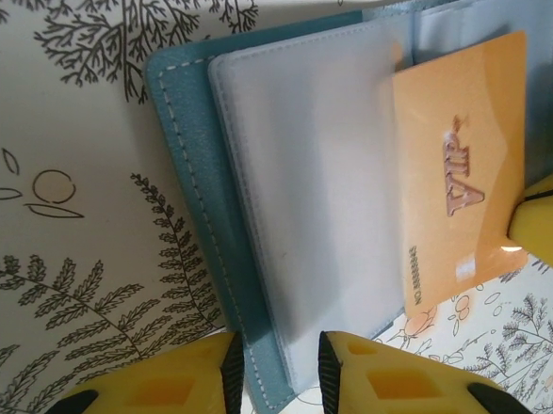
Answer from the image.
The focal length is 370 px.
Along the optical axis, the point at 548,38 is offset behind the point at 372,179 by 2.3 cm.
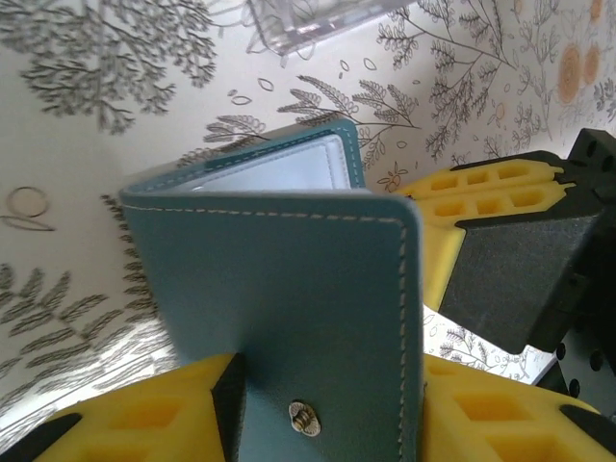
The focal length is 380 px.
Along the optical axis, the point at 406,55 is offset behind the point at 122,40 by 6.3 cm.
